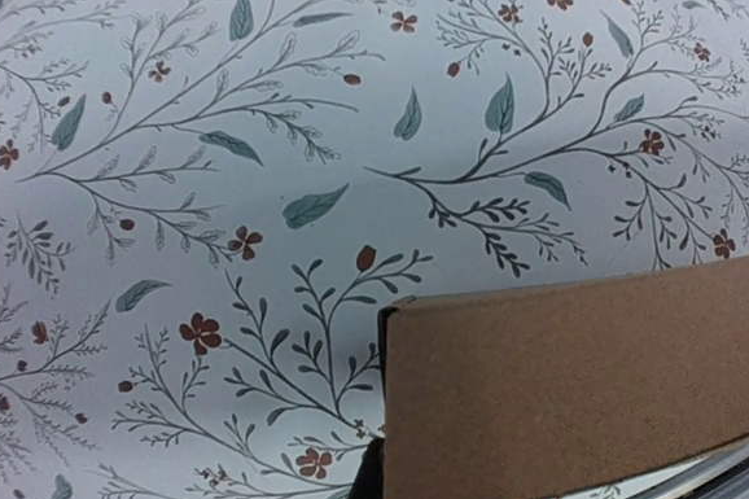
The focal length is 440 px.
Question: How far off are the gripper fingertips from the box near column 592, row 380, in mm? Digits only.
Answer: 48

